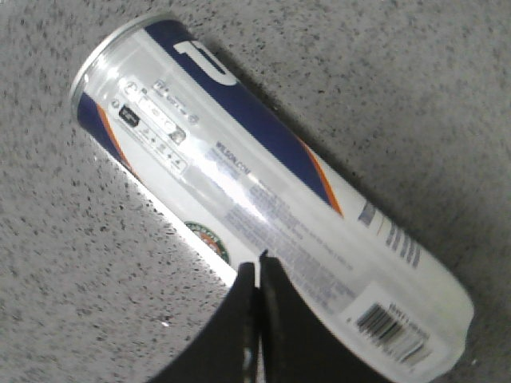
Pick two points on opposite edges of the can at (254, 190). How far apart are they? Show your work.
Physical span: about 20.8 cm
Edge pixels: (98, 46), (448, 369)
Span in pixels = sqrt((448 - 98)^2 + (369 - 46)^2) = 476 px
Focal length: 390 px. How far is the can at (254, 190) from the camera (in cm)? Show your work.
Distance from the camera = focal length * physical span / span in pixels = 390 * 20.8 / 476 = 17.0 cm
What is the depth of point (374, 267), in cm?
17.0
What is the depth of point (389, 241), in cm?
17.7
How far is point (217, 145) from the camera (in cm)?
17.1
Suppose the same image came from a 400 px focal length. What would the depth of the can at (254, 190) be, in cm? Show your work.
Distance from the camera = focal length * physical span / span in pixels = 400 * 20.8 / 476 = 17.5 cm
